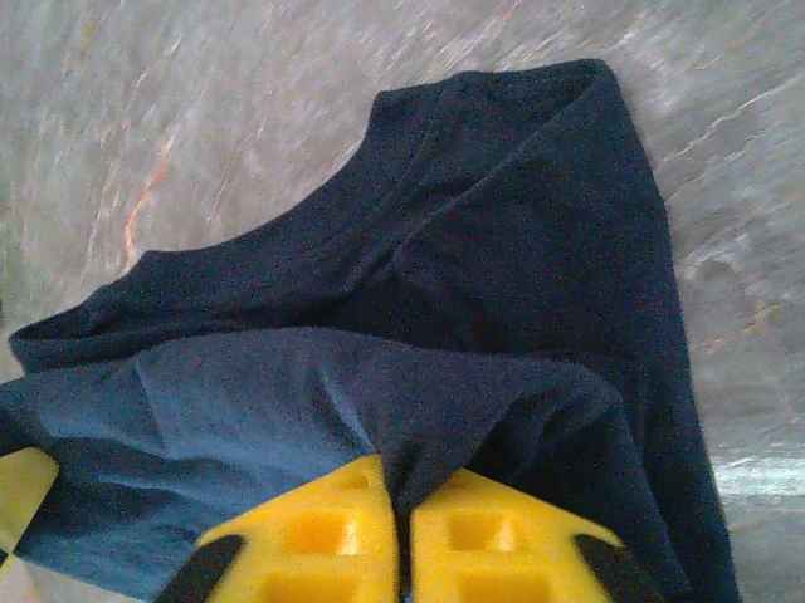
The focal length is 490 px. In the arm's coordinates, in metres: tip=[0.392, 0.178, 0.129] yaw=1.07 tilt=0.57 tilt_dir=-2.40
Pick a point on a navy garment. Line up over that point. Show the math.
Navy garment: at (503, 314)
Spot straight below the gripper: (551, 333)
Offset right in the picture ~ -0.016 m
Offset up in the picture ~ 0.005 m
Picture right, in the arm's axes = (cos(yaw), sin(yaw)) = (cos(1.07), sin(1.07)) = (0.480, 0.877)
Picture up, in the arm's axes = (-sin(yaw), cos(yaw)) = (-0.877, 0.480)
Move = offset right * picture right + offset up * picture up = -0.016 * (0.480, 0.877) + 0.005 * (-0.877, 0.480) = (-0.012, -0.012) m
Goal = tip + move = (0.392, 0.178) + (-0.012, -0.012) = (0.380, 0.166) m
Distance to move = sqrt((-0.012)**2 + (-0.012)**2) = 0.017 m
Already lined up (within 0.02 m)? 0.017 < 0.02, so yes
